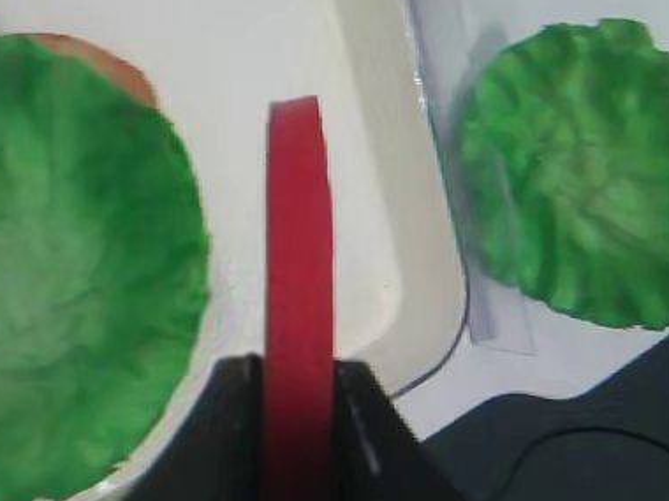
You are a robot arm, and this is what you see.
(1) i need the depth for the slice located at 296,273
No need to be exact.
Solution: Approximately 10 centimetres.
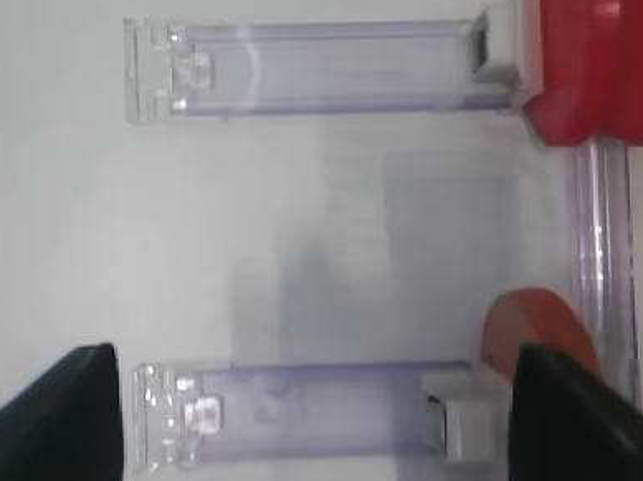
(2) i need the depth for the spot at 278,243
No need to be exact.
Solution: Approximately 31 centimetres.
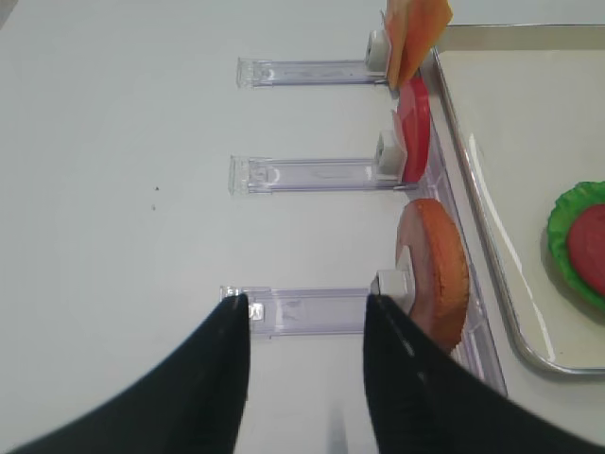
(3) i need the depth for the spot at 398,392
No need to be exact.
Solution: Approximately 8 centimetres.
